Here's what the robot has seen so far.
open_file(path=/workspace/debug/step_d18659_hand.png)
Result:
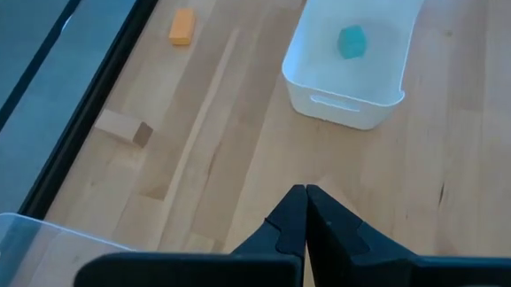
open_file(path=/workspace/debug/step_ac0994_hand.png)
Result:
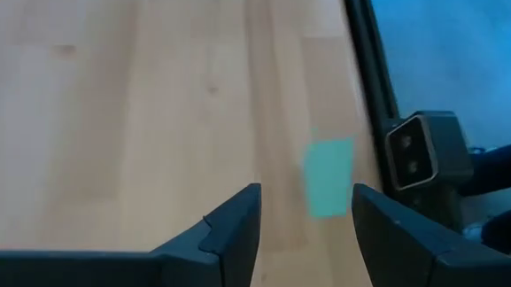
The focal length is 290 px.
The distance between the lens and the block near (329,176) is 24.2 centimetres.
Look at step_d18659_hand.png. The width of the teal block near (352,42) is 4.1 centimetres.
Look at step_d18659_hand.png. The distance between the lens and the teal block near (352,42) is 40.1 centimetres.
